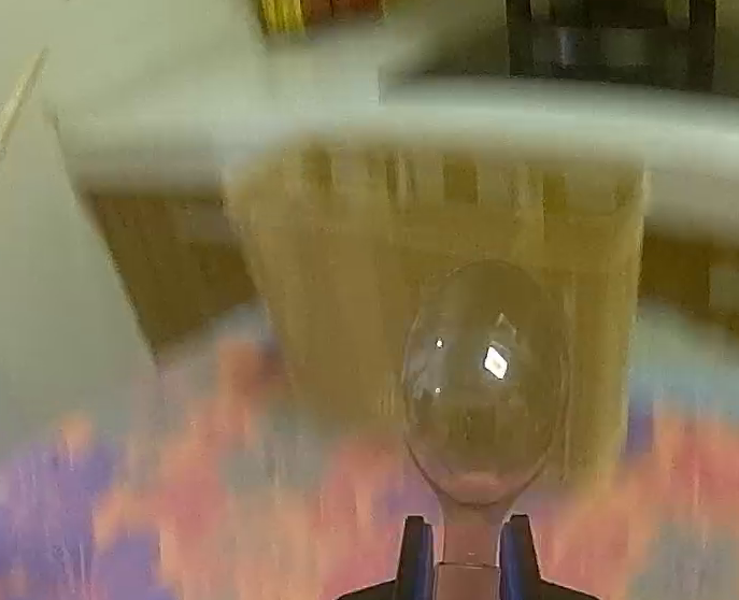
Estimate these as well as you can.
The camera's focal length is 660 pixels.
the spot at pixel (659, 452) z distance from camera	313 mm
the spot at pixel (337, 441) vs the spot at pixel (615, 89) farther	the spot at pixel (615, 89)
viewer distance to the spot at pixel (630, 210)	235 mm
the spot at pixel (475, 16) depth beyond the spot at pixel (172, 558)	515 mm
